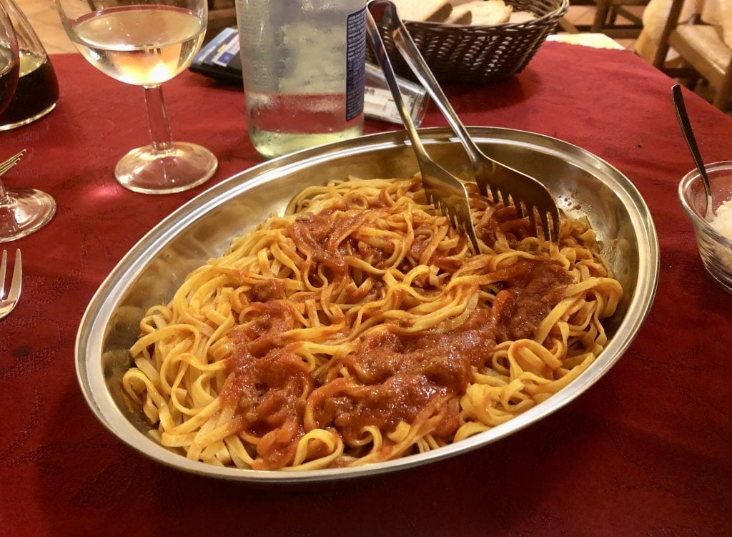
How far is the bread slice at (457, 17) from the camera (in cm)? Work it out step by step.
Edge pixels: (446, 20), (472, 20)
Actual size ≈ 2.6 cm
Apparent size = 472 - 446 = 26 px
Focal length ≈ 630 px
Distance from the camera = focal length × actual size / apparent size = 630 × 2.6 / 26 = 63.0 cm
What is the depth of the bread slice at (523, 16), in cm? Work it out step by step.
Edge pixels: (508, 20), (536, 17)
Actual size ≈ 2.9 cm
Apparent size = √((536 - 508)² + (20 - 17)²) = 28 px
Distance from the camera = focal length × actual size / apparent size = 630 × 2.9 / 28 = 65.2 cm
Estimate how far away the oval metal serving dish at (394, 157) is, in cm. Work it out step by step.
Edge pixels: (75, 373), (658, 241)
Actual size ≈ 36.1 cm
Apparent size = √((658 - 75)² + (373 - 241)²) = 598 px
Distance from the camera = focal length × actual size / apparent size = 630 × 36.1 / 598 = 38.0 cm
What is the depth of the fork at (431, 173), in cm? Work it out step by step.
Edge pixels: (367, 32), (476, 236)
Actual size ≈ 15.5 cm
Apparent size = √((476 - 367)² + (236 - 32)²) = 231 px
Distance from the camera = focal length × actual size / apparent size = 630 × 15.5 / 231 = 42.3 cm
